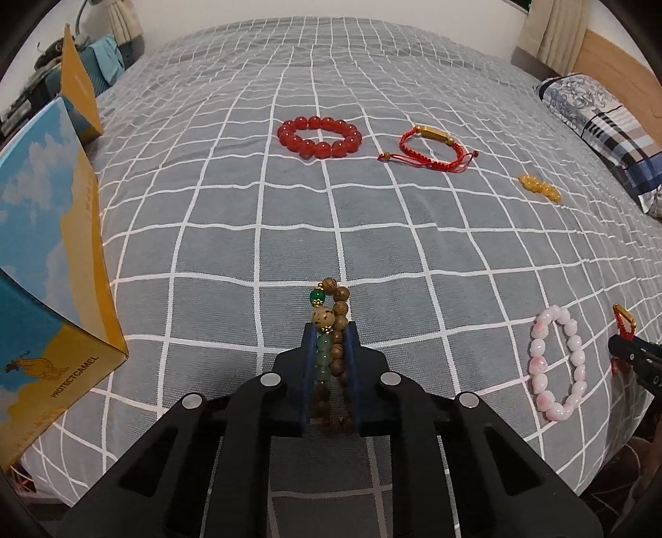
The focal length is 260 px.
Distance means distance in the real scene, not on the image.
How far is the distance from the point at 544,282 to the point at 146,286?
0.883 feet

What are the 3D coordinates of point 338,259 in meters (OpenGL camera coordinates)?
(0.005, 0.007, -0.145)

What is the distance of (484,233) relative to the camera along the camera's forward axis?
16.0 cm

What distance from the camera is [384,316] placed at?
12.9 cm

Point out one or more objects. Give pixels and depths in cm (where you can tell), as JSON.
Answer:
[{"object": "grey checked bed", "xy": [413, 257], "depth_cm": 14.7}, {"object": "wooden bead bracelet", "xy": [331, 331]}]

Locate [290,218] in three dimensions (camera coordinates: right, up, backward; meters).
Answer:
(-0.024, 0.034, -0.155)

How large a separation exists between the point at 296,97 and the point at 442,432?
1.108 ft

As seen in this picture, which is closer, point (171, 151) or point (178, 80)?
point (171, 151)

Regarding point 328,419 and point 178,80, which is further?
point 178,80

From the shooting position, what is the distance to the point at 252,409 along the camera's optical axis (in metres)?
0.06

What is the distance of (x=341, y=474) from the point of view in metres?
0.08

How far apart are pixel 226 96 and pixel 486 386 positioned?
0.40 meters

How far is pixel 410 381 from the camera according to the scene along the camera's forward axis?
7.5 centimetres

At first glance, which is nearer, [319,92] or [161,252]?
[161,252]

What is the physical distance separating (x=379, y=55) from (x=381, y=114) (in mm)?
484

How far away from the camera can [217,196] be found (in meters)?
0.16

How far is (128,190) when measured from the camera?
16.1 centimetres

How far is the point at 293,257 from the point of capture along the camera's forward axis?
0.14 m
